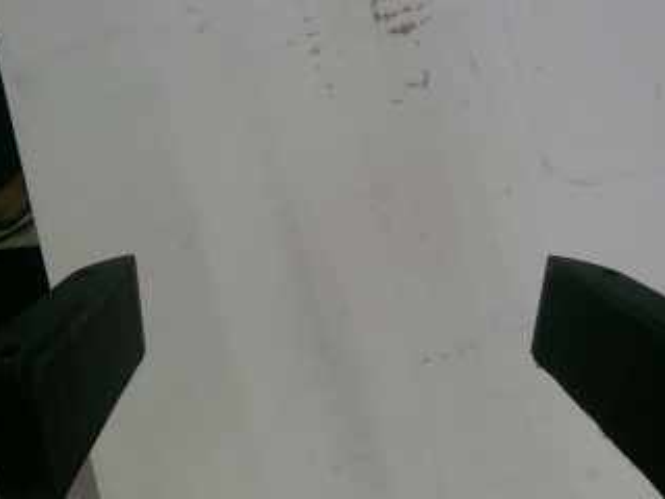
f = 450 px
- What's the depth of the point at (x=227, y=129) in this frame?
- 26.3 centimetres.
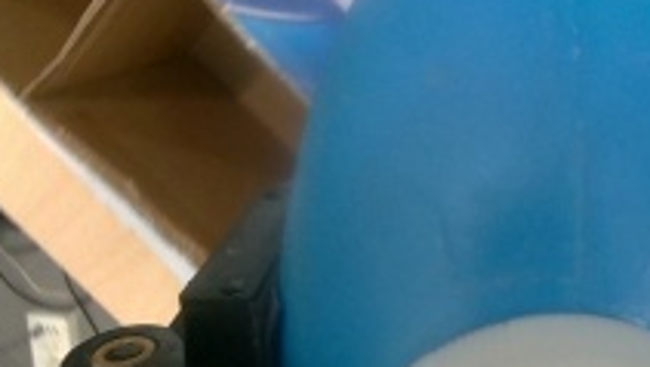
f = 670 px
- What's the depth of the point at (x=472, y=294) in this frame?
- 6.4 centimetres.
